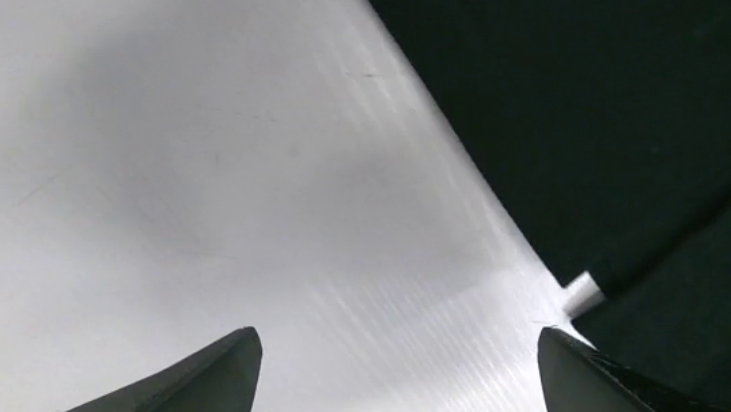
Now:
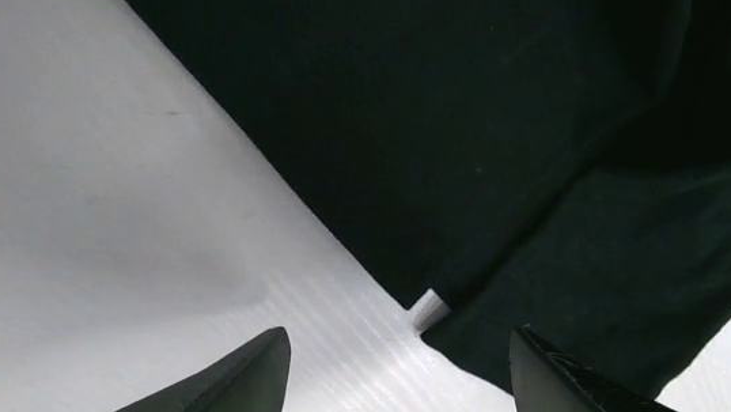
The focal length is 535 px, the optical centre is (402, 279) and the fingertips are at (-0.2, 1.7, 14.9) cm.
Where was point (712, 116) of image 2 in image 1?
out of view
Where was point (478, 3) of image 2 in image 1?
out of view
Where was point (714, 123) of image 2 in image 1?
out of view
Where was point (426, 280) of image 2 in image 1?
[584, 263]
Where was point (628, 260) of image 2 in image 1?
out of view
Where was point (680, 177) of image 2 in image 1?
out of view
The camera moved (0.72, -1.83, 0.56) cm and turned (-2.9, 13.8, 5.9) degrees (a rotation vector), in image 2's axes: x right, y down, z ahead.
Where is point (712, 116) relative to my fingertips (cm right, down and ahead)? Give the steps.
In image 1: out of view, so can't triangulate
Estimated depth ≈ 15.6 cm
Right of the camera ≈ 9.2 cm
Down from the camera ≈ -4.8 cm
From the fingertips = (right, down, depth) − fingertips = (9.2, -4.8, 15.6) − (-0.2, 1.7, 14.9) = (9.4, -6.5, 0.7) cm
Between the fingers? no
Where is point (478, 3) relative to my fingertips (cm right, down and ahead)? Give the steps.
In image 1: out of view, so can't triangulate
Estimated depth ≈ 13.0 cm
Right of the camera = (x − centre x) × depth / focal length = (478 − 402) × 13.0 / 535 = 1.8 cm
Down from the camera = (y − centre y) × depth / focal length = (3 − 279) × 13.0 / 535 = -6.7 cm
From the fingertips = (right, down, depth) − fingertips = (1.8, -6.7, 13.0) − (-0.2, 1.7, 14.9) = (2.0, -8.4, -1.9) cm
Between the fingers? no
